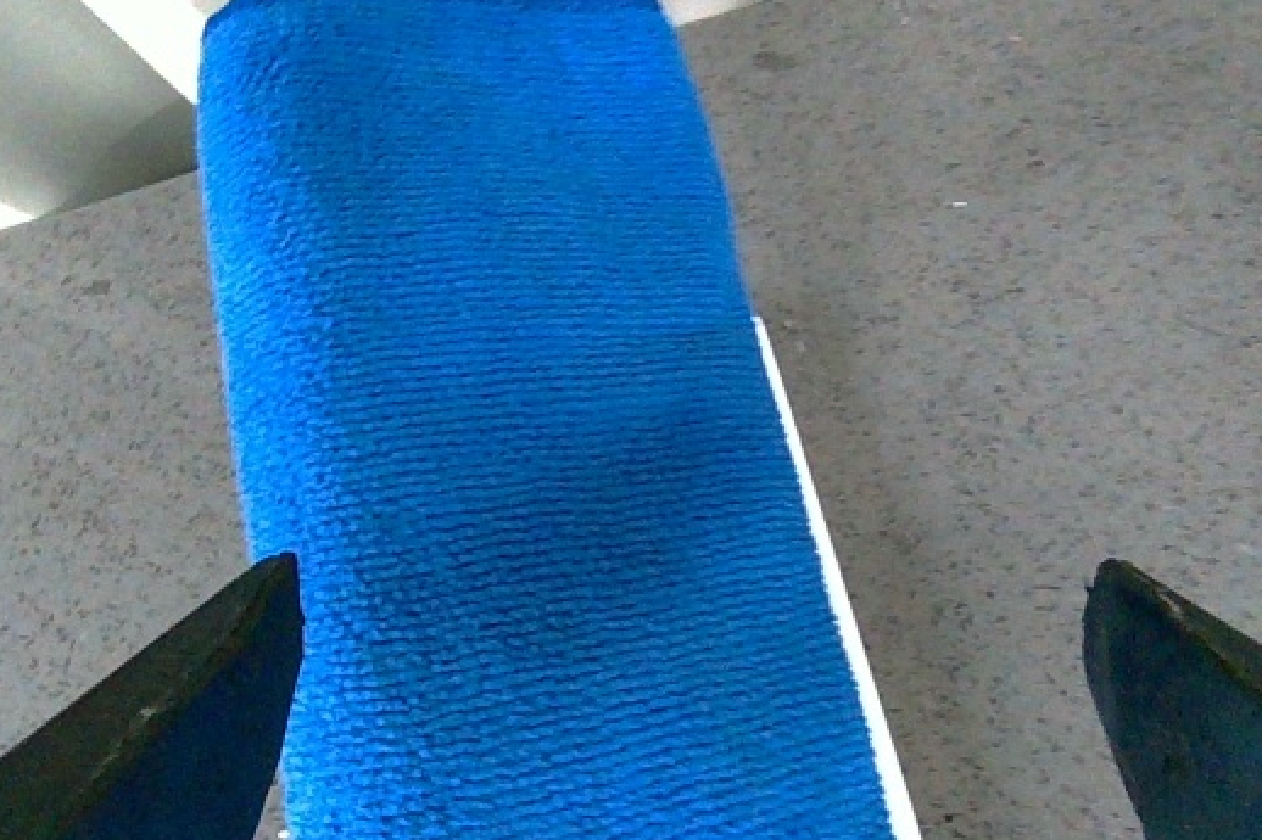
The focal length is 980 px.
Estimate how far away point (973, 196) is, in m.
0.327
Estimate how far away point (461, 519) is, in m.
0.155
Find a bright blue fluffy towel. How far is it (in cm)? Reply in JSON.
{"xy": [500, 476], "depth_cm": 15.9}
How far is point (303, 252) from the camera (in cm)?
16.6
